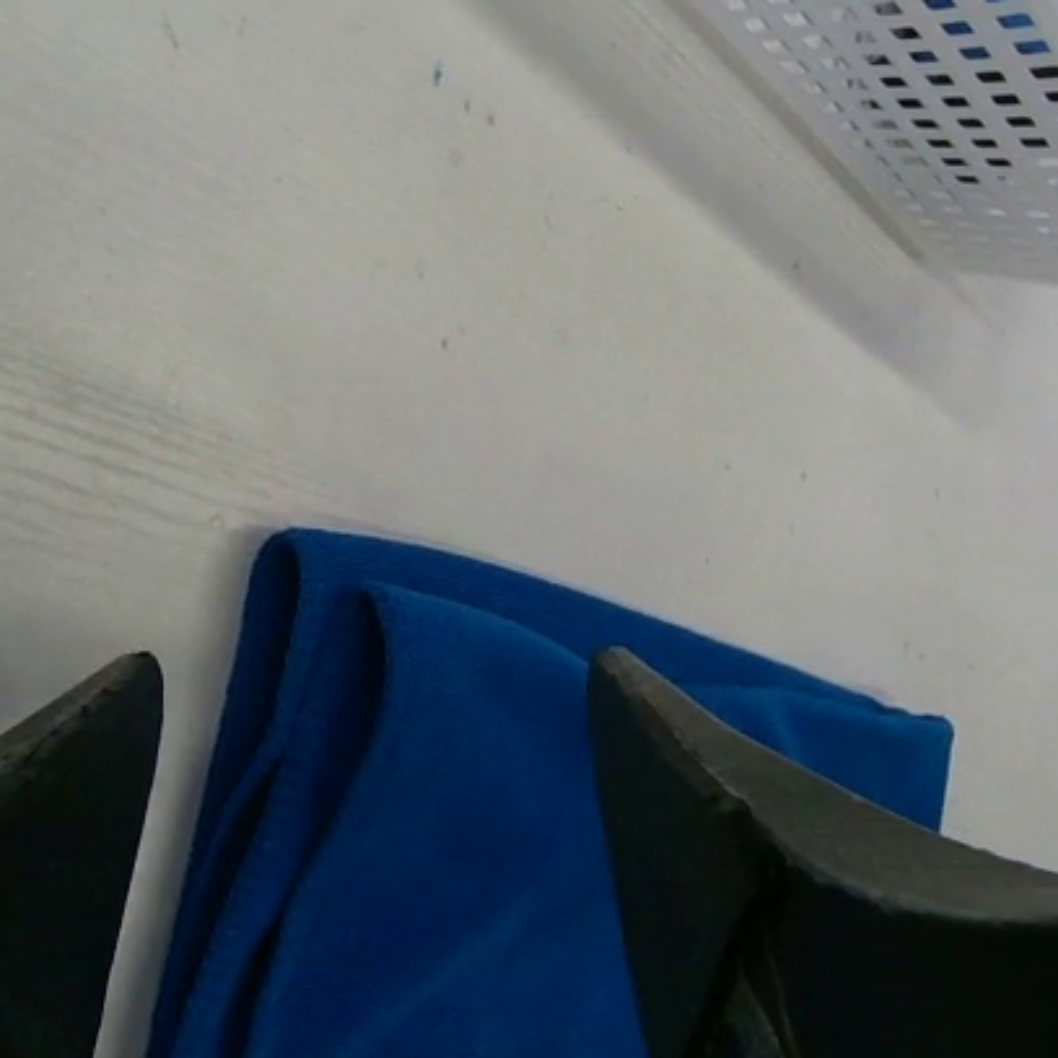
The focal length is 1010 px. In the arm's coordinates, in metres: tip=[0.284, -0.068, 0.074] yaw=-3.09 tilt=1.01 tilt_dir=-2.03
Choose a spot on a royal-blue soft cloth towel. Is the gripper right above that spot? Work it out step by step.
Royal-blue soft cloth towel: at (400, 934)
Where the gripper would land: (179, 615)
Error right in the image ≈ 0.048 m
Error up in the image ≈ -0.075 m
Image right, in the arm's axes = (cos(yaw), sin(yaw)) = (cos(-3.09), sin(-3.09)) = (-0.999, -0.052)
Image up, in the arm's axes = (-sin(yaw), cos(yaw)) = (0.052, -0.999)
Move = error right · image right + error up · image up = 0.048 · (-0.999, -0.052) + (-0.075) · (0.052, -0.999) = (-0.052, 0.072) m
New position = tip + move = (0.284, -0.068) + (-0.052, 0.072) = (0.232, 0.004) m
Length of the move = √((-0.052)² + 0.072²) = 0.089 m
Lined up (within 0.02 m)? 0.089 ≥ 0.02, so no
